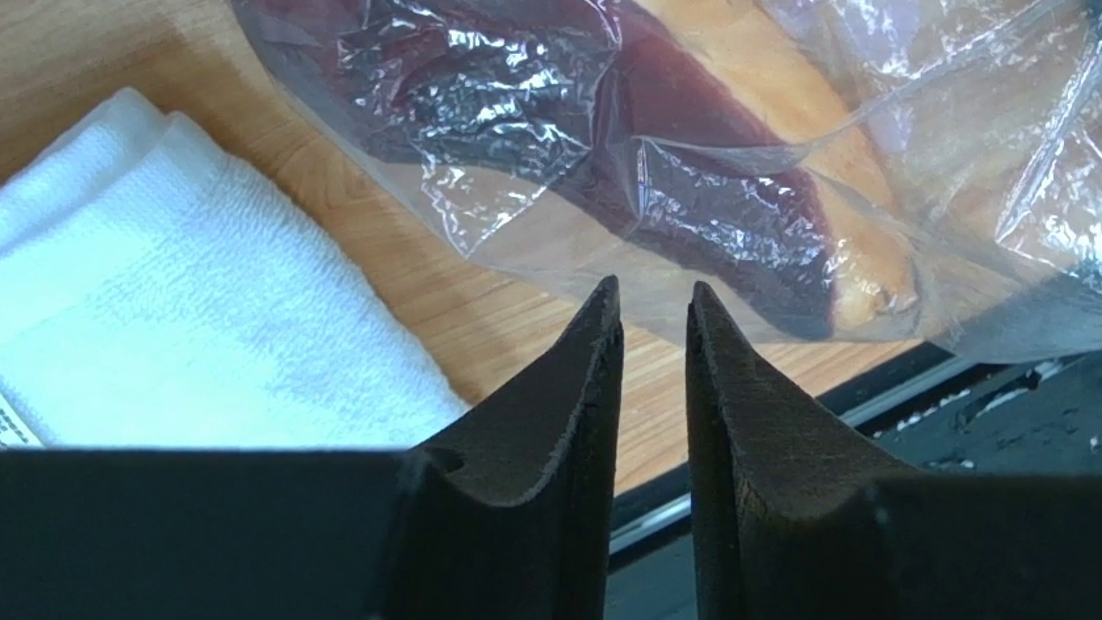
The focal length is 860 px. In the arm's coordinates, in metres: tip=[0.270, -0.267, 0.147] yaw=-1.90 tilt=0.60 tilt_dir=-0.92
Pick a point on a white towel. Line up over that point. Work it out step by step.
White towel: at (130, 298)
Spot straight below the gripper: (505, 95)
Error right in the picture ≈ -0.097 m
Error up in the picture ≈ -0.020 m
Picture right, in the arm's axes = (cos(yaw), sin(yaw)) = (cos(-1.90), sin(-1.90)) = (-0.323, -0.946)
Picture up, in the arm's axes = (-sin(yaw), cos(yaw)) = (0.946, -0.323)
Move = error right × picture right + error up × picture up = -0.097 × (-0.323, -0.946) + (-0.020) × (0.946, -0.323) = (0.012, 0.098) m
Goal = tip + move = (0.270, -0.267) + (0.012, 0.098) = (0.282, -0.169) m
Distance to move = √(0.012² + 0.098²) = 0.099 m
Lined up before moving (within 0.02 m)? 0.099 ≥ 0.02, so no
